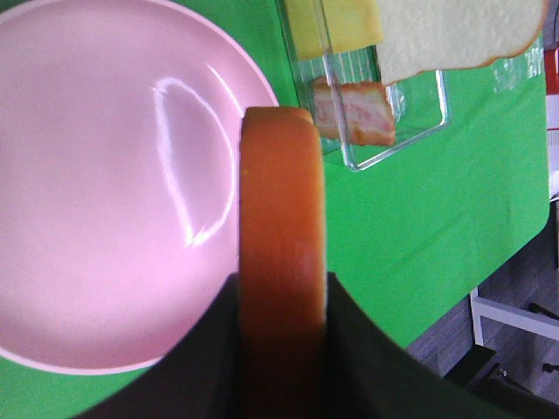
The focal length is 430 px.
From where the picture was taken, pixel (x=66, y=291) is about 24.3 centimetres away.
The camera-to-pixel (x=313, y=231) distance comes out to 8.7 centimetres.
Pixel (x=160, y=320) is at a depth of 27.3 centimetres.
